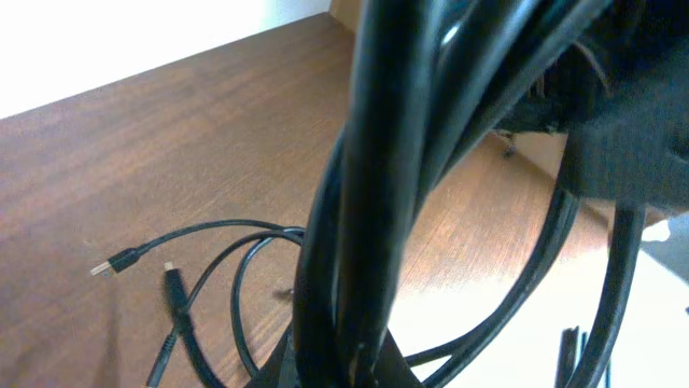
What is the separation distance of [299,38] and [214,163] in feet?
1.298

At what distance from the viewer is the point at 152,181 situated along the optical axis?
426mm

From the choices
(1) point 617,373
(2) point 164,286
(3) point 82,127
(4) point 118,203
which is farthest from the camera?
(1) point 617,373

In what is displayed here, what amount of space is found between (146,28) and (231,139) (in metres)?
0.190

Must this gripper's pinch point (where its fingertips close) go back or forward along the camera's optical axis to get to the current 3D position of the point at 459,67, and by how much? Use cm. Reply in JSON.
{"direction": "back", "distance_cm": 3.7}

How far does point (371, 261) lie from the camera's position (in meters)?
0.063

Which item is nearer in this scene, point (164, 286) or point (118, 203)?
point (164, 286)

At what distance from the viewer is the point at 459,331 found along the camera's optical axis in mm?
456

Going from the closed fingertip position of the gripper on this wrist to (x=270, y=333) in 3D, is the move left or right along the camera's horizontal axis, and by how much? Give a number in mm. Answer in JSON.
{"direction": "left", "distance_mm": 79}

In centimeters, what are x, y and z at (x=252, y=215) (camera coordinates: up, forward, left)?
(-2.6, 44.8, 11.9)

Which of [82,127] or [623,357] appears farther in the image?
[623,357]

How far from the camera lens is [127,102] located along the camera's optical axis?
1.580 feet

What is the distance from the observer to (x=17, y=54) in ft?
1.244

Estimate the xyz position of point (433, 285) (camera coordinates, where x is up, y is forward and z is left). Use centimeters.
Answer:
(-12.5, 48.5, -12.2)

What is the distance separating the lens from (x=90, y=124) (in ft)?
1.450

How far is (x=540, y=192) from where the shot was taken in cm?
71.9

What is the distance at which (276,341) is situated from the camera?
1.212 ft

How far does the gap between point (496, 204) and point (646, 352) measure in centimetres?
32.9

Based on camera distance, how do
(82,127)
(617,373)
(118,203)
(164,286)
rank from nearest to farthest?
(164,286) → (118,203) → (82,127) → (617,373)

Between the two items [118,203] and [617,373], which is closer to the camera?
[118,203]

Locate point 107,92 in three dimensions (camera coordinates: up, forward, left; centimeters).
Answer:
(14.2, 48.0, 33.0)

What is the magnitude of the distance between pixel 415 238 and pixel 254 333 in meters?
0.266

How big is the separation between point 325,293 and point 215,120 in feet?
1.645

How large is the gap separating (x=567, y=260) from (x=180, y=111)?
2.272ft

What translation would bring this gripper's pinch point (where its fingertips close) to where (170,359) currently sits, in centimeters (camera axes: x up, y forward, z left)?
(-12.1, 23.1, 16.3)

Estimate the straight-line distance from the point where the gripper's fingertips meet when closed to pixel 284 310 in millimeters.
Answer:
318

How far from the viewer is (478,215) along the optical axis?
60.7cm
